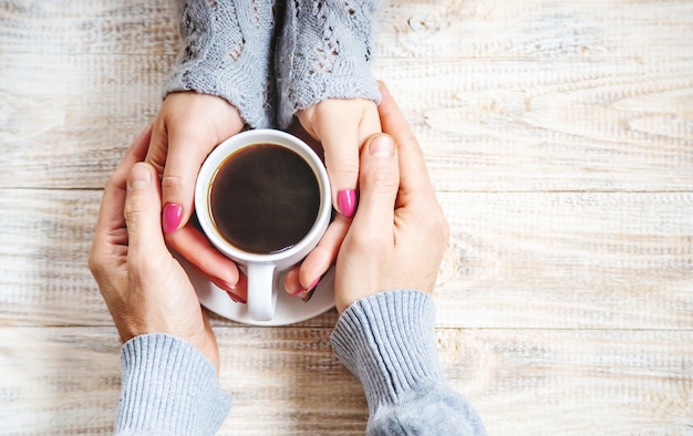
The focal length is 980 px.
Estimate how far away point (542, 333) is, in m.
0.656
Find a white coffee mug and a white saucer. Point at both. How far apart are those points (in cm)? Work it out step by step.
White coffee mug: at (255, 260), depth ≈ 57.2 cm
White saucer: at (283, 300), depth ≈ 62.5 cm
Offset across the image ≈ 3.1 cm
Depth offset = 62.5 − 57.2 = 5.3 cm
Straight-line distance = √(offset across the image² + depth offset²) = √(3.1² + 5.3²) = 6.1 cm
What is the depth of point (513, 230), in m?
0.661
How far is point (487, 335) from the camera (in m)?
0.656
